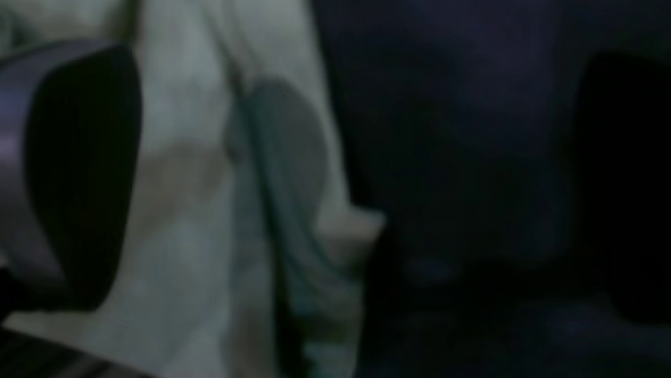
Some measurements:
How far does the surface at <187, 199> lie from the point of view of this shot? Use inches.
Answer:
5.9 inches.
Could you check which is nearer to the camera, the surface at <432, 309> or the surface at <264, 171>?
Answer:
The surface at <264, 171>.
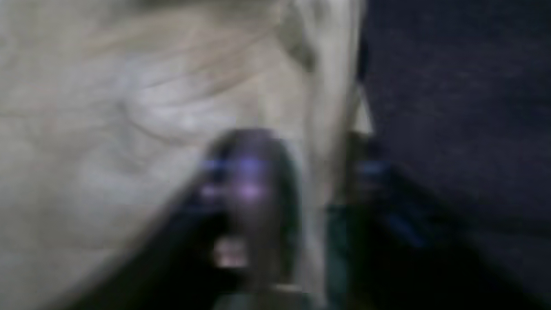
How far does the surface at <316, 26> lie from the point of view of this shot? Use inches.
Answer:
4.6 inches.
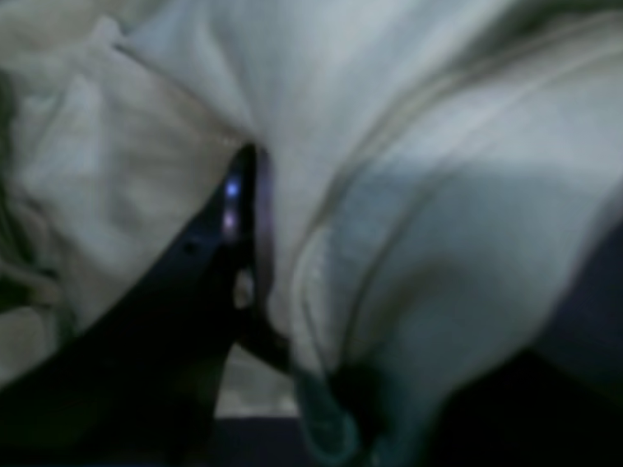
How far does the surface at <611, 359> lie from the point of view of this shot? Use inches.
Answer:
7.4 inches.
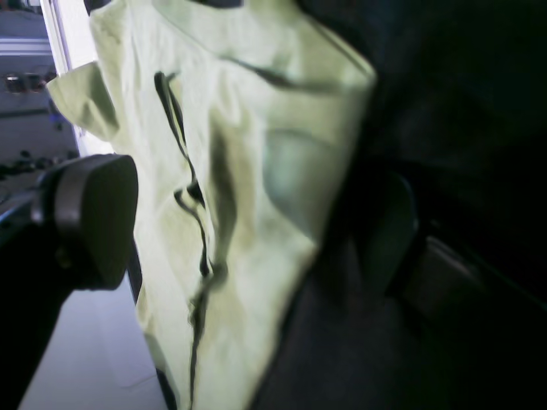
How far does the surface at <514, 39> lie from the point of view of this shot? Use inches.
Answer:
2.6 inches.
